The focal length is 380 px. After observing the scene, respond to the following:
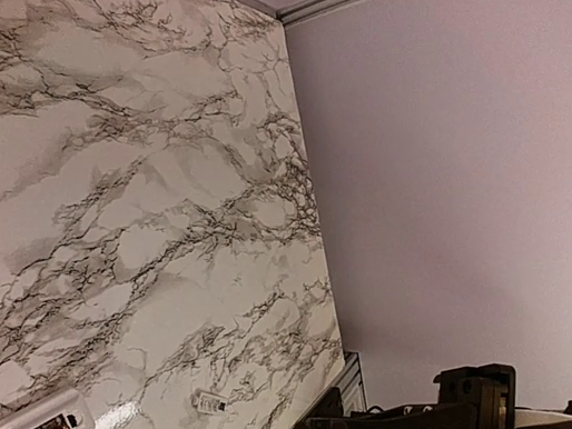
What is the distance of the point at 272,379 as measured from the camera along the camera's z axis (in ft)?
1.70

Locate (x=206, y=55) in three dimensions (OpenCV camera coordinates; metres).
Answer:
(-0.114, -0.224, 0.491)

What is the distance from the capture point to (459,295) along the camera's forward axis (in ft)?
2.05

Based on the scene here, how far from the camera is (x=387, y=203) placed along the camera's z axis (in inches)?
26.65

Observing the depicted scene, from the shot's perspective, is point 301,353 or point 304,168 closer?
point 301,353

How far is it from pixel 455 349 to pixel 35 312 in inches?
26.90

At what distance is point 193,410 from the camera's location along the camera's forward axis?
38.7 centimetres

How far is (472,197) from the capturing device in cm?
59.4

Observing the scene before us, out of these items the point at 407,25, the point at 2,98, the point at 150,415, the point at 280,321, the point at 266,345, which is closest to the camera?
the point at 2,98

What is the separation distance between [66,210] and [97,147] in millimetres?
73

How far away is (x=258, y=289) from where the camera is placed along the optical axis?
52.4 centimetres

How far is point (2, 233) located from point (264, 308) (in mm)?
365

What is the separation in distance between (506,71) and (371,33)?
10.19 inches

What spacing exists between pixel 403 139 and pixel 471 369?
20.86 inches

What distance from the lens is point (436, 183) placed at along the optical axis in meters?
0.62

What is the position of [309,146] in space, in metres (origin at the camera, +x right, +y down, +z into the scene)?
(0.047, -0.137, 0.742)

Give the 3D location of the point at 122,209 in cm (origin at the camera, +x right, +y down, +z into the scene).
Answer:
(-16.6, -0.7, 36.0)

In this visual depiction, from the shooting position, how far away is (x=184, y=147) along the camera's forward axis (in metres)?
0.44

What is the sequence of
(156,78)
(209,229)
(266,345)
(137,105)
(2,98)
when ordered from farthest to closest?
(266,345)
(209,229)
(156,78)
(137,105)
(2,98)

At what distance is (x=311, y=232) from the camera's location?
0.67 metres

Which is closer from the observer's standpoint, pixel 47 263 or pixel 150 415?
pixel 47 263

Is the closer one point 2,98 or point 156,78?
point 2,98

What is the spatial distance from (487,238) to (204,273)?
472 millimetres
